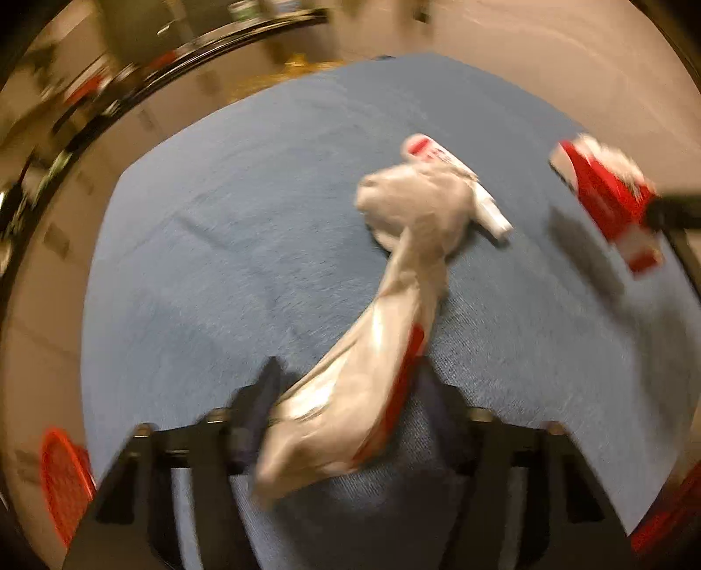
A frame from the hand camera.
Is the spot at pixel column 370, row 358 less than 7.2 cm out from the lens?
nope
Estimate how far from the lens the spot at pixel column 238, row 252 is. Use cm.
about 17 cm
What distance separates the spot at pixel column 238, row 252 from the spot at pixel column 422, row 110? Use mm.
about 246 mm
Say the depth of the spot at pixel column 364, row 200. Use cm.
about 13 cm
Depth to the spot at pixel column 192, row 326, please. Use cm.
about 15 cm
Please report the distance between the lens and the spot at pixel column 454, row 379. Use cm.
about 12 cm
